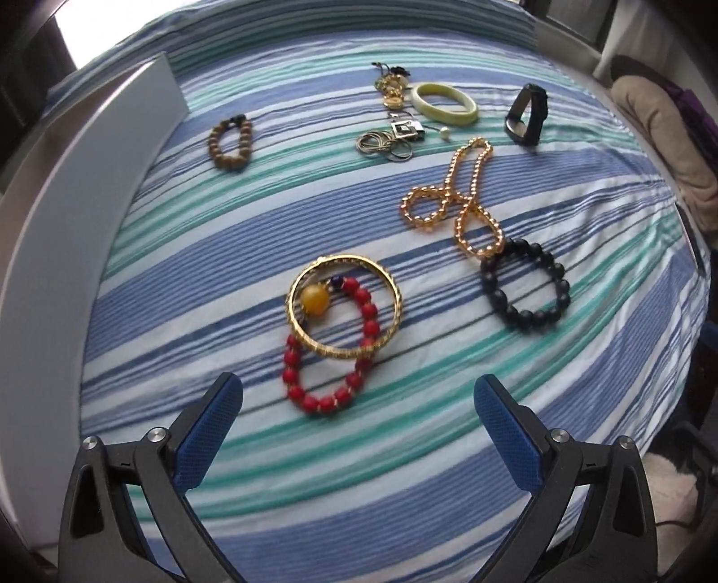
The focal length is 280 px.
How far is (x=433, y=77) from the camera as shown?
0.267 metres

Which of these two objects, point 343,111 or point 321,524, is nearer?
point 321,524

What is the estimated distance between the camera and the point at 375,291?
17.0cm

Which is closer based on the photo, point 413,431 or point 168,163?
point 413,431

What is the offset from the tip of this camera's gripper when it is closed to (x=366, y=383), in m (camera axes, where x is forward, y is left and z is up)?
(0.022, -0.006, -0.014)

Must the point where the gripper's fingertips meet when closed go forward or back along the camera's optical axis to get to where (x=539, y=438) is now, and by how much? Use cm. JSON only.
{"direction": "back", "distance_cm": 6.8}

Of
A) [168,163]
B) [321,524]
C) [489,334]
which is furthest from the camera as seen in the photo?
[168,163]

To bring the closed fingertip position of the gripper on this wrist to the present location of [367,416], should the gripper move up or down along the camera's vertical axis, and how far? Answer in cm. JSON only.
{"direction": "down", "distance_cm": 3.2}

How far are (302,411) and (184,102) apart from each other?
35.7cm

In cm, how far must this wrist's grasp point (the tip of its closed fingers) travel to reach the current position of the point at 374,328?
3.3

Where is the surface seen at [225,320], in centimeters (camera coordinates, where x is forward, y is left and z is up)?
(16.1, 8.3, -1.5)

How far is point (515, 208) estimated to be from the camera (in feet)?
0.643

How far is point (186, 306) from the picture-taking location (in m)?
0.163

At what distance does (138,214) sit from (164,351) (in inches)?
5.45

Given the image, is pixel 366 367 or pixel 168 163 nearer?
pixel 366 367

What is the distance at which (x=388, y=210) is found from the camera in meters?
0.190

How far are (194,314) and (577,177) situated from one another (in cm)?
39.3

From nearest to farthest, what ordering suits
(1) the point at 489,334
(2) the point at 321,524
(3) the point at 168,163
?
(2) the point at 321,524, (1) the point at 489,334, (3) the point at 168,163

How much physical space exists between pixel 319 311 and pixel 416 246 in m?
0.078

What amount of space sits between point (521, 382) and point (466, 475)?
0.068m

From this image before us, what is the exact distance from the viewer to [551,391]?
0.487ft

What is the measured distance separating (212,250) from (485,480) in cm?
23.9

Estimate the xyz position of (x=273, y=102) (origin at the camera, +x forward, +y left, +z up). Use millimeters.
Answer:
(237, 90, 211)

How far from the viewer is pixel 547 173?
21.4 centimetres

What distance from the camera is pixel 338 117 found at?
0.744ft

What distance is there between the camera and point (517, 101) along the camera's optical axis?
0.207 meters

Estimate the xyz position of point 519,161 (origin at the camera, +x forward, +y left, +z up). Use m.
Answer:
(0.218, -0.163, 0.136)
